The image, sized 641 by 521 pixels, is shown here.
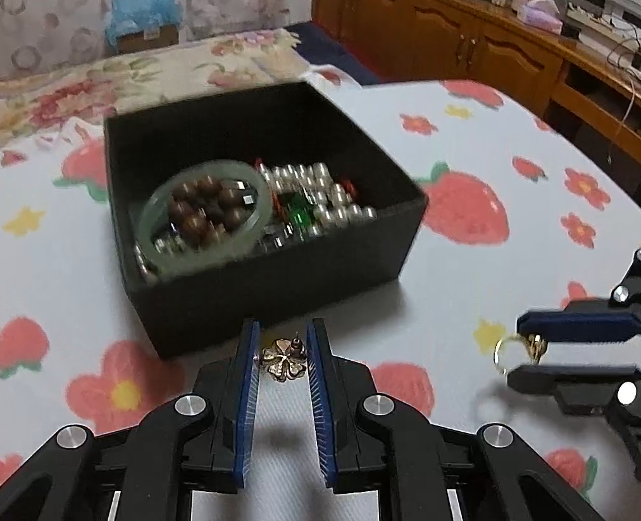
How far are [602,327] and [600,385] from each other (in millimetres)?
30

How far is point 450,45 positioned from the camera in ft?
4.29

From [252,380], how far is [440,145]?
0.882 feet

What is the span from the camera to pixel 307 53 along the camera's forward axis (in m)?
1.14

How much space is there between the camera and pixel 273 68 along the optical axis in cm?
104.9

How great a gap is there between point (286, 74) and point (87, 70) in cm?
64.9

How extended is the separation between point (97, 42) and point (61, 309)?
197.4cm

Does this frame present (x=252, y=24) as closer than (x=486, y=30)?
No

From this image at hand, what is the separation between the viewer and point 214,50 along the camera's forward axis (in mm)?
1096

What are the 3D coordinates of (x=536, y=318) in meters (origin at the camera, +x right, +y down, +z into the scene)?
(0.091, 0.025, 0.145)

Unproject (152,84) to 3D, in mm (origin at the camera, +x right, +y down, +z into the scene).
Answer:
(-461, -488, 931)

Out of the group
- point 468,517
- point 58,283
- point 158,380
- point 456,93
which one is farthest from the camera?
point 456,93

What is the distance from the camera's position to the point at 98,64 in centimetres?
98.7

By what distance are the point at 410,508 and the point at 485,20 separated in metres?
1.52

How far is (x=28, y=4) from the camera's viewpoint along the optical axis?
111.8 cm

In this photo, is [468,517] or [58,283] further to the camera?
[58,283]

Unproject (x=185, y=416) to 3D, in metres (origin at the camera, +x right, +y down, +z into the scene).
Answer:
(-0.028, 0.034, 0.075)

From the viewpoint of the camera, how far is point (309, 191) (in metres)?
0.21

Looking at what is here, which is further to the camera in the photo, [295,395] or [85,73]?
[85,73]

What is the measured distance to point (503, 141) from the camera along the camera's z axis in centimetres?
32.5

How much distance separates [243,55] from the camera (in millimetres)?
1093

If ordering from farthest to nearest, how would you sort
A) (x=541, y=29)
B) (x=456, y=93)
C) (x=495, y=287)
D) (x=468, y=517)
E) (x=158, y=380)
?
(x=541, y=29)
(x=456, y=93)
(x=495, y=287)
(x=158, y=380)
(x=468, y=517)

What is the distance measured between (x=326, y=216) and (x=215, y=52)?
1148 millimetres
